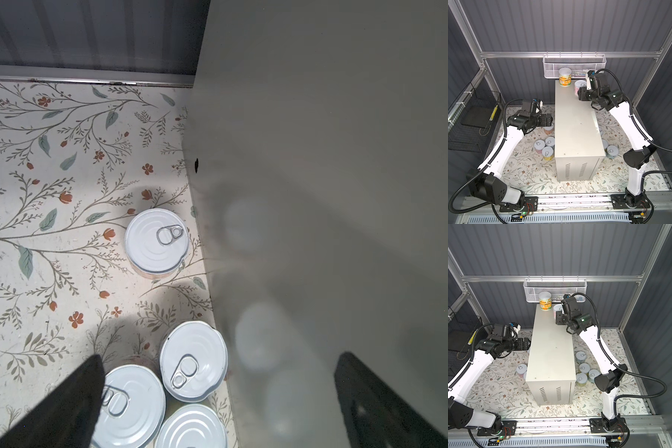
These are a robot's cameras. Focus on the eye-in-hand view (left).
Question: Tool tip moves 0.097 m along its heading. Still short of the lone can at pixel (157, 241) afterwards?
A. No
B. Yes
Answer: B.

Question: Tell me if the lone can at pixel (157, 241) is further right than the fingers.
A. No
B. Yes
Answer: A.

